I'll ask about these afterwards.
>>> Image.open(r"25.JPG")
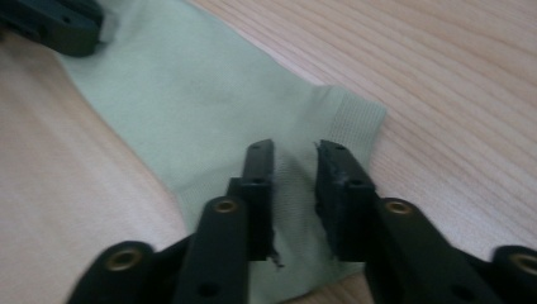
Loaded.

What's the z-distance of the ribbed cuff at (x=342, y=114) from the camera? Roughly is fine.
The ribbed cuff at (x=342, y=114) lies at roughly 11cm from the camera.
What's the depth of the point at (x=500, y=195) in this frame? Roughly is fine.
The distance from the camera to the point at (x=500, y=195) is 11cm.
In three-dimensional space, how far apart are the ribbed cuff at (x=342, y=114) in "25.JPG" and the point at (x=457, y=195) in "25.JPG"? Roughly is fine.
Measured in 3D, the distance from the ribbed cuff at (x=342, y=114) in "25.JPG" to the point at (x=457, y=195) in "25.JPG" is 6cm.
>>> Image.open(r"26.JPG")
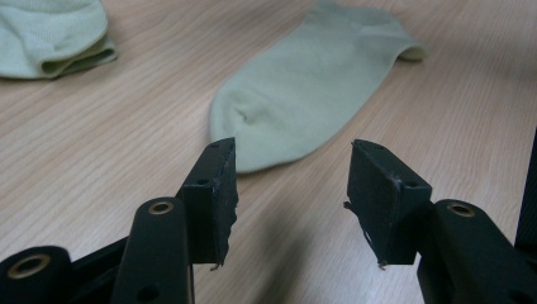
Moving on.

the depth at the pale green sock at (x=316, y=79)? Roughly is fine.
The pale green sock at (x=316, y=79) is at a depth of 18cm.
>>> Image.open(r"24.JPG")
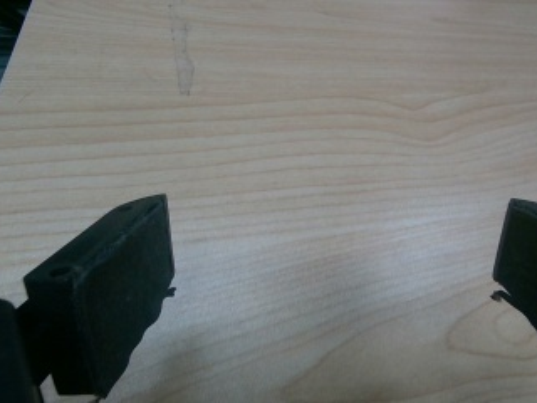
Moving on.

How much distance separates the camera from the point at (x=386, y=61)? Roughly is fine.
Measured from the camera, the point at (x=386, y=61) is 22cm away.
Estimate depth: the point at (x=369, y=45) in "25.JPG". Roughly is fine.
From where the picture was taken, the point at (x=369, y=45) in "25.JPG" is about 14cm away.
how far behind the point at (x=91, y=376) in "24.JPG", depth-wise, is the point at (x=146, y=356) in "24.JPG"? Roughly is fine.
Relative to the camera, the point at (x=146, y=356) in "24.JPG" is deeper than the point at (x=91, y=376) in "24.JPG" by 4cm.
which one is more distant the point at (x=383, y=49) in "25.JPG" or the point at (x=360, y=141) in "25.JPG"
Of the point at (x=383, y=49) in "25.JPG" and the point at (x=360, y=141) in "25.JPG", the more remote from the camera is the point at (x=383, y=49) in "25.JPG".
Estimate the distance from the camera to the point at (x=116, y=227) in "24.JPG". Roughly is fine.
The point at (x=116, y=227) in "24.JPG" appears at a camera distance of 8cm.
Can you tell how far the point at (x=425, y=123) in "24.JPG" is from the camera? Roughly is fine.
In camera coordinates, the point at (x=425, y=123) in "24.JPG" has a depth of 19cm.
